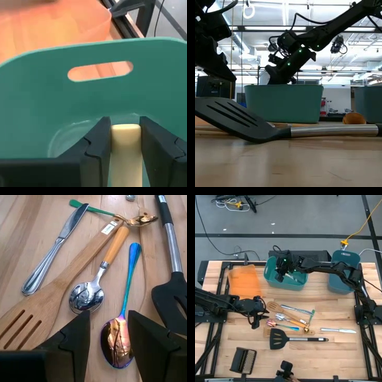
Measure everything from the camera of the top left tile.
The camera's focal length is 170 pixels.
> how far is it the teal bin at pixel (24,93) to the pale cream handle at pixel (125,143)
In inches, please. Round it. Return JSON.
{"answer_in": 4}
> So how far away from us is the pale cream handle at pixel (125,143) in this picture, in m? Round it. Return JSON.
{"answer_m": 0.09}
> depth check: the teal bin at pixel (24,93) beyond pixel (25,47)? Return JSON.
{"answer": false}
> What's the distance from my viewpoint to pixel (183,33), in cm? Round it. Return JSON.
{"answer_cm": 150}
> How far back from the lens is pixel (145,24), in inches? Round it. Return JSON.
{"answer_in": 13}
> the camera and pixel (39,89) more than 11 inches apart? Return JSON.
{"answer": false}
